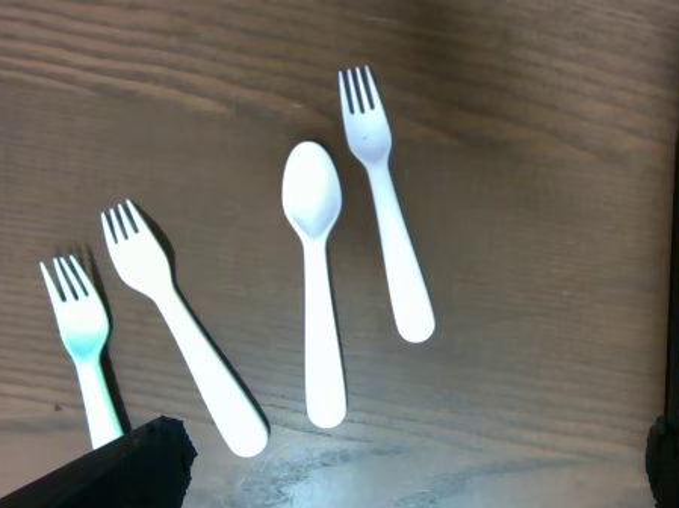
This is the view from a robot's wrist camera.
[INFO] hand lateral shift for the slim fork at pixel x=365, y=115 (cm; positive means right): -2.8
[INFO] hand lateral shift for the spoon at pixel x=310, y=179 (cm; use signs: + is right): -5.8
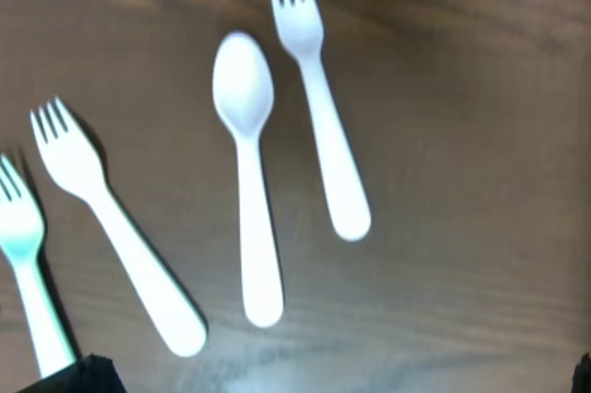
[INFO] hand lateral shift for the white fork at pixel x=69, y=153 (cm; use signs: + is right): -14.8
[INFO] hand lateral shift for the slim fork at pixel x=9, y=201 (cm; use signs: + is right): -18.2
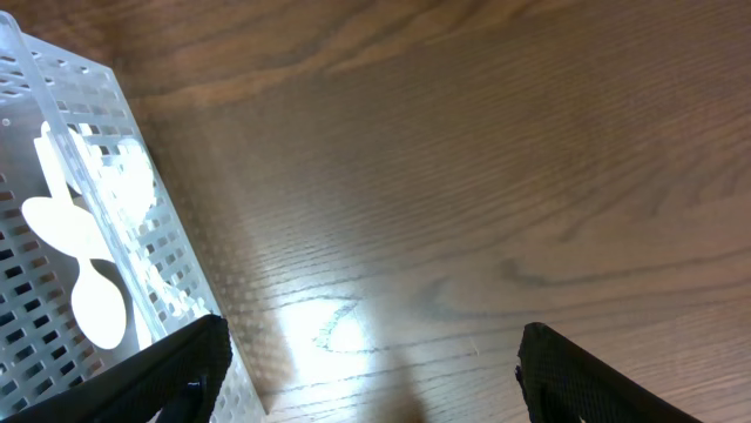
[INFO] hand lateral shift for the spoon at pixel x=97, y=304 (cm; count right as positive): -21.9
